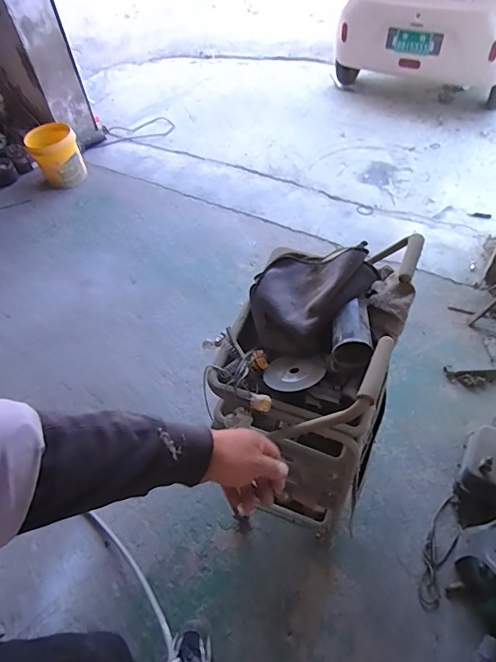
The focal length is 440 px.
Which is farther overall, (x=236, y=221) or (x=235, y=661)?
(x=236, y=221)

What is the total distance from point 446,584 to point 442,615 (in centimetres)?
7.4

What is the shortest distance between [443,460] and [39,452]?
1.340 metres

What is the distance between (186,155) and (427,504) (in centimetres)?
234.7

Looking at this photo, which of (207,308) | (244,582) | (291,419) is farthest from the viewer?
(207,308)

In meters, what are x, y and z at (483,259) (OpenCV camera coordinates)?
(1.024, -0.309, 1.914)

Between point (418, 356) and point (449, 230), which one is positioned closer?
point (418, 356)

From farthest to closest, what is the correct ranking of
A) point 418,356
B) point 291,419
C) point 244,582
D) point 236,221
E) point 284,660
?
point 236,221
point 418,356
point 244,582
point 284,660
point 291,419

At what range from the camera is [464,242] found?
199.3 cm

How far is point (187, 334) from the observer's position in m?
1.820

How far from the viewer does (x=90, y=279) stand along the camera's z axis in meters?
2.045

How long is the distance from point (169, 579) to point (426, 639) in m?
0.687

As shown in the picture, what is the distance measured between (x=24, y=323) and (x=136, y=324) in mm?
553

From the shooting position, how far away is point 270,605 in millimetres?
1193

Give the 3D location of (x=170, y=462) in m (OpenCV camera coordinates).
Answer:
(-0.076, 0.129, 0.433)

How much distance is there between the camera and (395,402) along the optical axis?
4.974 feet

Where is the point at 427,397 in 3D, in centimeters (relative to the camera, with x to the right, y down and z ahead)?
(61.9, 23.1, 152.1)

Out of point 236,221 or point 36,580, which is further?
point 236,221

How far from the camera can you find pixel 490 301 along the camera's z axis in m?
1.715

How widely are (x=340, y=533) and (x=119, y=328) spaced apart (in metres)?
1.177

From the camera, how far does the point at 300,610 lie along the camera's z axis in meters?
1.174

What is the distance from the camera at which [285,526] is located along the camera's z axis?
4.322 ft

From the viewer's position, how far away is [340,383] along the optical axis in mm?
742
